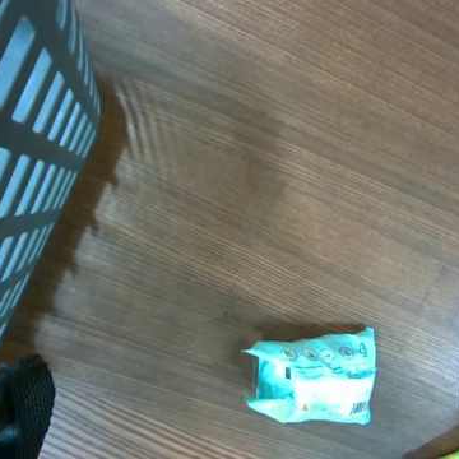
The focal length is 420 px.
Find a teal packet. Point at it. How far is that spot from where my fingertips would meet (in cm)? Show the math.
Where the fingertips would meet: at (256, 377), depth ~ 9.5 cm
Teal packet: at (314, 383), depth ~ 31.3 cm
Forward = object depth - fingertip depth = 31.3 - 9.5 = 21.8 cm
Right of the fingertips ~ 4.2 cm
Down from the fingertips ~ 8.1 cm
Distance = sqrt(forward**2 + right**2 + down**2) = sqrt(21.8**2 + 4.2**2 + 8.1**2) = 23.6 cm
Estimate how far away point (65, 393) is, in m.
0.323
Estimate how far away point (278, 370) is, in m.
0.316
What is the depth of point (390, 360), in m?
0.370
